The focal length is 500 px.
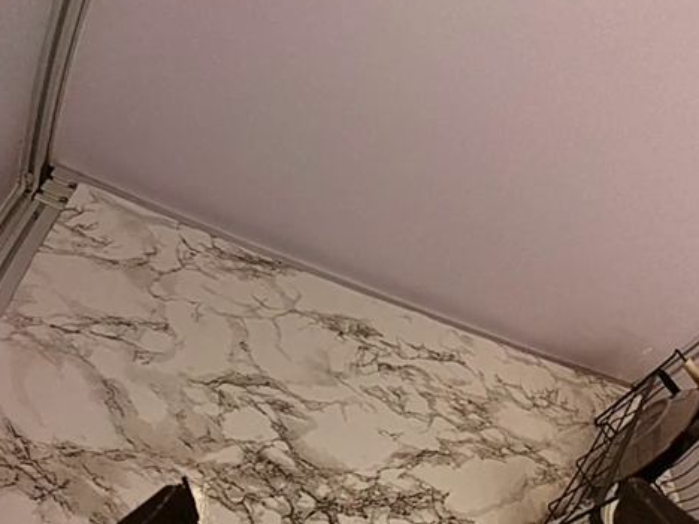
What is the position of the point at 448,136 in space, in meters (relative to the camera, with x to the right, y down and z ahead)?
(0.115, -0.147, 0.570)

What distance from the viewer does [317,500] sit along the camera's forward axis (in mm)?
458

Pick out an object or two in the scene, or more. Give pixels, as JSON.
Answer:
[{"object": "rack", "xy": [614, 442]}]

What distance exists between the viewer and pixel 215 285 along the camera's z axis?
1.895 feet

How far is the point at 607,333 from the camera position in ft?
2.735

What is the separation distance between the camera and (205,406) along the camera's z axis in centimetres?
46.8

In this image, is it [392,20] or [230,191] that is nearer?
[392,20]

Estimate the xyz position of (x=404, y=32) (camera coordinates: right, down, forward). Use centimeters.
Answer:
(5.3, -23.8, 48.4)

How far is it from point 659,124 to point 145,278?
2.141 ft

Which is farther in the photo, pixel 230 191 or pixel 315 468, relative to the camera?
pixel 230 191

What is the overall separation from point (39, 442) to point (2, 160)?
1.031ft

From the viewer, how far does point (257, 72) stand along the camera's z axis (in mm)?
512

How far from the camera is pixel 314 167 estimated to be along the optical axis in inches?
23.49

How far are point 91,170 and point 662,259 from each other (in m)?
0.855

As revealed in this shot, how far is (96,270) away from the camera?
0.501 m

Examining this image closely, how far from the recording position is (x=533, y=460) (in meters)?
0.644

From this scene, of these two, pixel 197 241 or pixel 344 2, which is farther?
pixel 197 241

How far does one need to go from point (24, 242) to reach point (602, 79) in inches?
26.83
